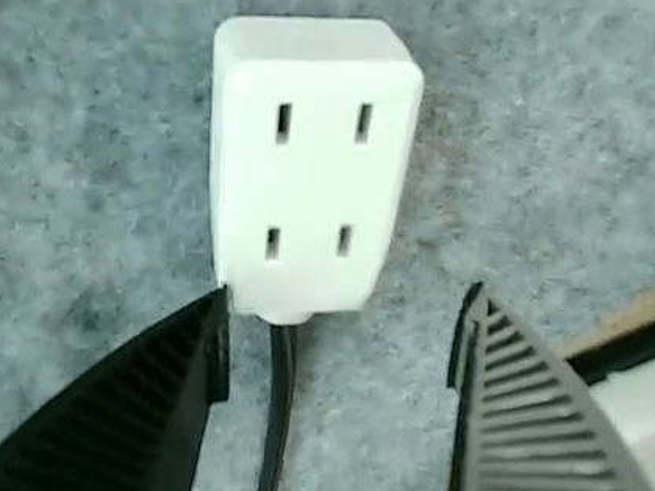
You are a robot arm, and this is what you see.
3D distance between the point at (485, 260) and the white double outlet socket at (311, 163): 0.06 m
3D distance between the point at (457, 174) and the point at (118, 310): 0.07 m
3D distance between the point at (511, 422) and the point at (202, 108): 0.07 m
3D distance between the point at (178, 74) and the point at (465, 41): 0.05 m
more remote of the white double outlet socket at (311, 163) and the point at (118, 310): The point at (118, 310)
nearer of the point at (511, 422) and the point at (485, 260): The point at (511, 422)
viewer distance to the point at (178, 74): 0.12 m
